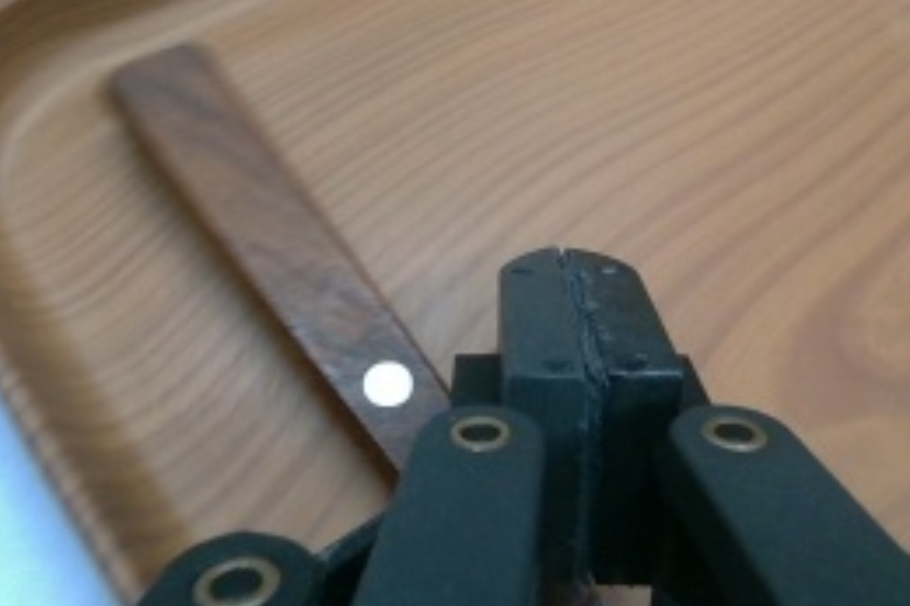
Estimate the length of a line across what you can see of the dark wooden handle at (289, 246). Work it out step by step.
Real size ~ 1.5 cm
Endpoints: (247, 279), (328, 218)
Size in the image = sqrt((328 - 247)**2 + (279 - 218)**2) = 101 px
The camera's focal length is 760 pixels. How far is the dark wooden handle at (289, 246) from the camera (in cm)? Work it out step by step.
Depth = focal length * real size / size in the image = 760 * 1.5 / 101 = 11.3 cm
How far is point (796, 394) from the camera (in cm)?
11.9
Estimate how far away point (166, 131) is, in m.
0.116
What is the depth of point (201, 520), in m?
0.098
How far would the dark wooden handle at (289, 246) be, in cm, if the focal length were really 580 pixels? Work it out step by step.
Depth = focal length * real size / size in the image = 580 * 1.5 / 101 = 8.6 cm
